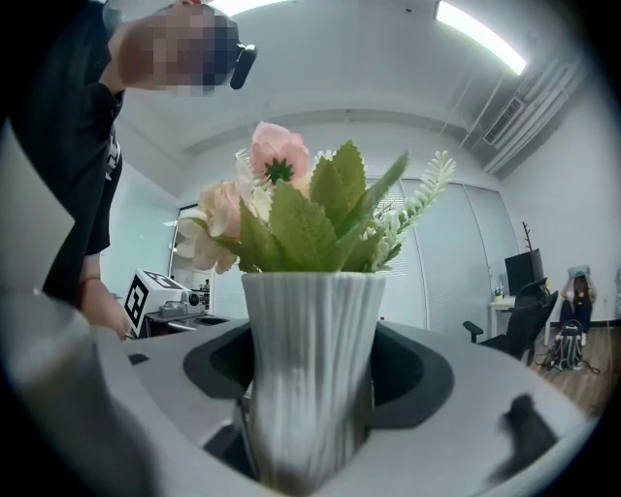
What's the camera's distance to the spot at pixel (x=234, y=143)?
~1907 millimeters
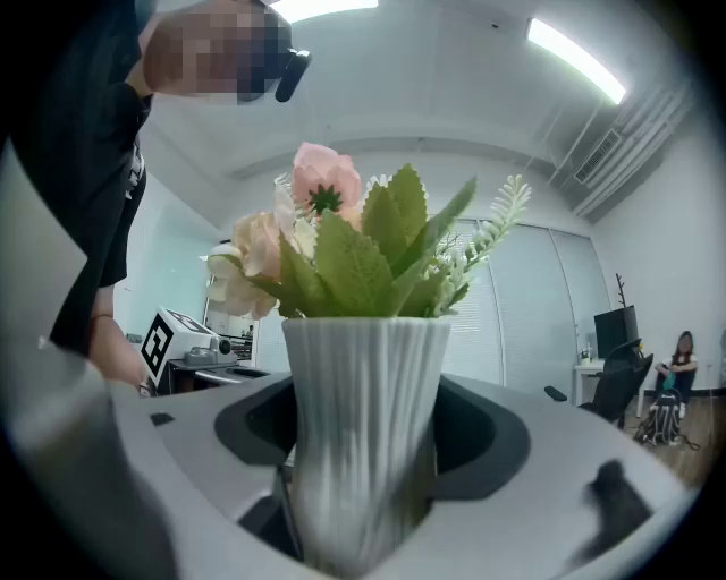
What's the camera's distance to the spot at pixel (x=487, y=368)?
~1163 millimeters
